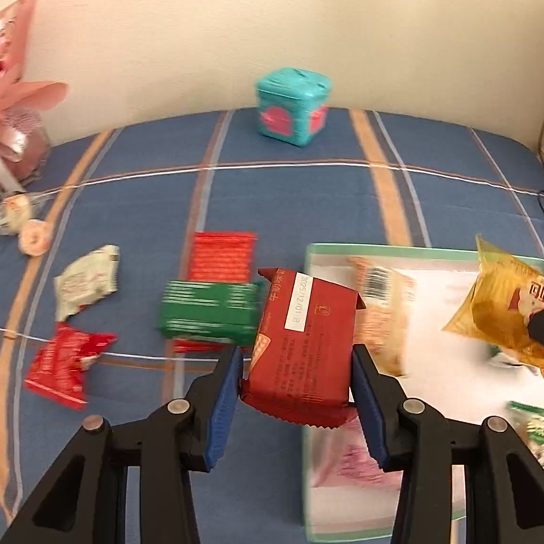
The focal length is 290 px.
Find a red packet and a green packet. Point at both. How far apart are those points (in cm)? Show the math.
Red packet: at (300, 374), depth ≈ 10.3 cm
Green packet: at (197, 310), depth ≈ 20.4 cm
Gap in the image plane ≈ 7.3 cm
Depth gap = 20.4 − 10.3 = 10.1 cm
Total distance = √(gap in the image plane² + depth gap²) = √(7.3² + 10.1²) = 12.5 cm
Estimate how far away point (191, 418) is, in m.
0.072
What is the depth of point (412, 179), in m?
0.329
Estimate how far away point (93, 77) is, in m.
0.335
